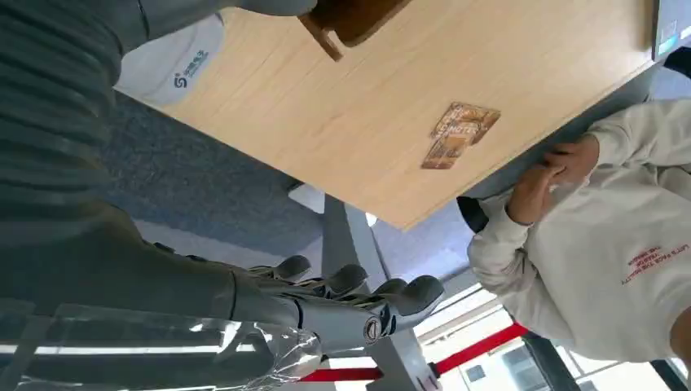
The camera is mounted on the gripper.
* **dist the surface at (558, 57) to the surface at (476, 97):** 0.102m
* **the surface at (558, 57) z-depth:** 0.403m
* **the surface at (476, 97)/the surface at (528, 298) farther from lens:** the surface at (528, 298)
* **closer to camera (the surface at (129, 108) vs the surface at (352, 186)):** the surface at (352, 186)
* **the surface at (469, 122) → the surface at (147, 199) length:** 1.379m
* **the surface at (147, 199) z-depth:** 1.425m
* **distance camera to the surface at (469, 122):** 0.449m
